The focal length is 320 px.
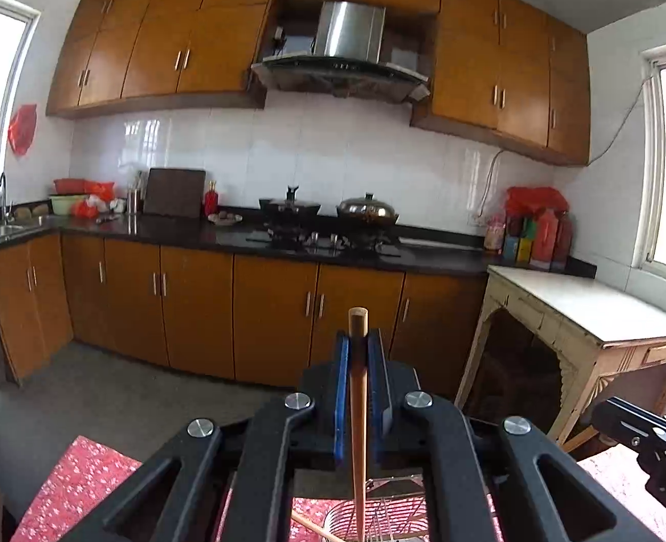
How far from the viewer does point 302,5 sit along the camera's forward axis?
1292 mm

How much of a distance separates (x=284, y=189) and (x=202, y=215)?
52.4 cm

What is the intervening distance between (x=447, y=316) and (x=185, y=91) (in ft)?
5.678

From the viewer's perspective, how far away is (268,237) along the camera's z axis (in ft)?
4.961

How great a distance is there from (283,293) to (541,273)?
124.7cm

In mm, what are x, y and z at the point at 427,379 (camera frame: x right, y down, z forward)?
(483, 568, 1519)

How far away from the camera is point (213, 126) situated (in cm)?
169.5

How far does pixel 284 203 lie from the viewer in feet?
4.688

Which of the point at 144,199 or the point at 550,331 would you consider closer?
the point at 550,331

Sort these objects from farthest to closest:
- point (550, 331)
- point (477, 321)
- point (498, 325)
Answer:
point (477, 321), point (498, 325), point (550, 331)

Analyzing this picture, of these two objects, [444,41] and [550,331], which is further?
[444,41]

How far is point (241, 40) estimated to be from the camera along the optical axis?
122.9 cm

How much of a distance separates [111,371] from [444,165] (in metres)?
2.277

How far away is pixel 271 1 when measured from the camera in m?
1.174

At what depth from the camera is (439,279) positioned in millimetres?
1364

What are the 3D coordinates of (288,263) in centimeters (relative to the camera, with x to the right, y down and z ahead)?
(-18.8, -3.1, 133.6)

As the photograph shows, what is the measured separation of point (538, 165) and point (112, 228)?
2.663 meters

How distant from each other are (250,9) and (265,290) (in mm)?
1443

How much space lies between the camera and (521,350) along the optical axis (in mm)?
1236

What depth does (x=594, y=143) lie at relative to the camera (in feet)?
4.303

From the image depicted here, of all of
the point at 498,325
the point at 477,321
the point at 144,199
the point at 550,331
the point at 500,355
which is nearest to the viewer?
the point at 550,331

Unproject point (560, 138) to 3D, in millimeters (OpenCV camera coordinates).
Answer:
(1305, -763, 1356)

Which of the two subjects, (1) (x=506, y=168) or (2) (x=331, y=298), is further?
(1) (x=506, y=168)
